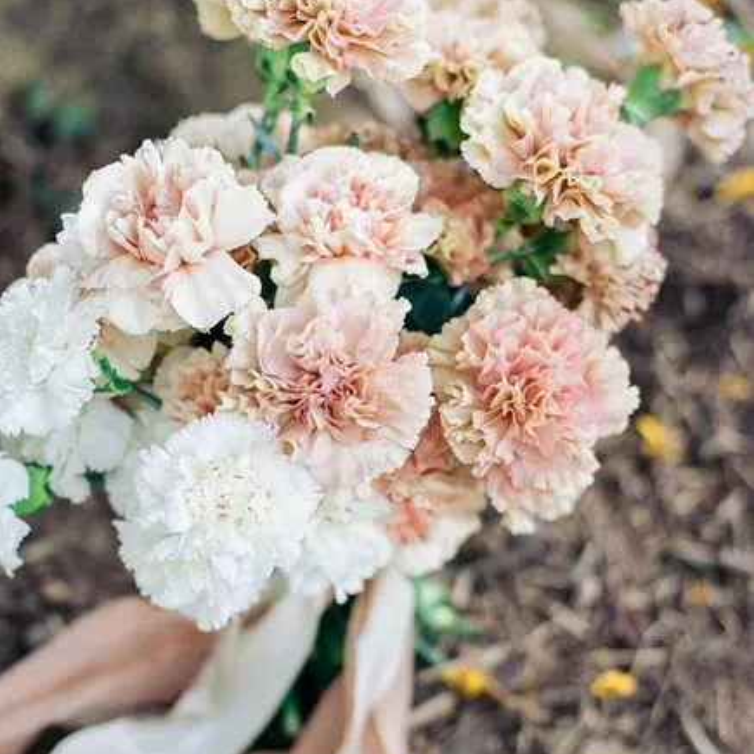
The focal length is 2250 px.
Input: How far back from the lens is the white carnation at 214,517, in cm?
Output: approximately 65.2 cm
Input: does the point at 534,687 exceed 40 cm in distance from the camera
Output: yes
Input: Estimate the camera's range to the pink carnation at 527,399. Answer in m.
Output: approximately 0.669 m
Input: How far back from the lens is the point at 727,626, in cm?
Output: approximately 94.8 cm
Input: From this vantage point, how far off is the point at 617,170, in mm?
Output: approximately 677 mm
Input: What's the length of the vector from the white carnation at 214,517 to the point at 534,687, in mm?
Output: approximately 311 mm
